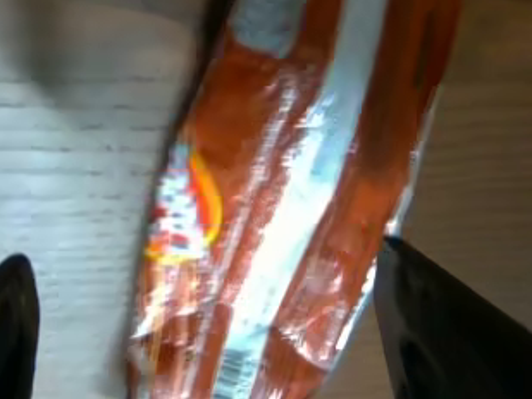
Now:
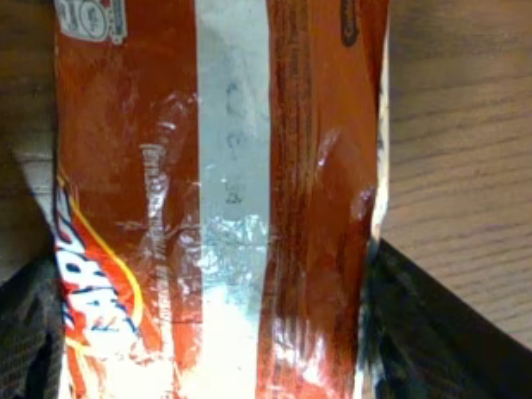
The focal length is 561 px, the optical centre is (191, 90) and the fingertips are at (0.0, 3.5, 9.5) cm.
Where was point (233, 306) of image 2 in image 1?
[284, 243]
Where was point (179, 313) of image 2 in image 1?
[243, 243]
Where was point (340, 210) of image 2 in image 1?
[375, 189]
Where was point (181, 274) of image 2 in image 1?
[256, 215]
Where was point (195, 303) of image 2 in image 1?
[257, 237]
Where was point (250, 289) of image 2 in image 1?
[301, 234]
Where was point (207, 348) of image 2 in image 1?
[253, 271]
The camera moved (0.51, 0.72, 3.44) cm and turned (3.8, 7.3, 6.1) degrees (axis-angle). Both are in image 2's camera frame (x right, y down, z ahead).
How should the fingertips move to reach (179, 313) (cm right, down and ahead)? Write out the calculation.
Same point in image 1: (243, 243)
Lens distortion: small
Without the rotation = (243, 243) rotated by (-3.8, -7.3, -6.1) degrees = (190, 280)
Shift in y = 280 - 313 = -33 px
Pixels from centre = 280 - 90 = 190 px
Depth = (focal length * move down - pixels from centre * move ahead) / shift = (561 * 0.72 - 190 * 3.44) / (-33) = (403.92 - 653.6) / (-33) = -249.68 / (-33) = 7.6 cm
Right of the camera = (x - centre x) * depth / focal length = (179 - 191) * 7.6 / 561 = -0.2 cm
Down from the camera = (y - centre y) * depth / focal length = (313 - 90) * 7.6 / 561 = 3.0 cm
From the fingertips = (right, down, depth) - fingertips = (-0.2, 3.0, 7.6) - (0.0, 3.5, 9.5) = (-0.2, -0.5, -1.9) cm
Between the fingers? maybe
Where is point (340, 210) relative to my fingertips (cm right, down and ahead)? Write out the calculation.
Same point in image 1: (375, 189)
Lens distortion: too large to triangulate
Estimated depth ~ 8.2 cm
Right of the camera = (x - centre x) * depth / focal length = (340 - 191) * 8.2 / 561 = 2.2 cm
Down from the camera = (y - centre y) * depth / focal length = (210 - 90) * 8.2 / 561 = 1.8 cm
From the fingertips = (right, down, depth) - fingertips = (2.2, 1.8, 8.2) - (0.0, 3.5, 9.5) = (2.2, -1.7, -1.3) cm
Between the fingers? no
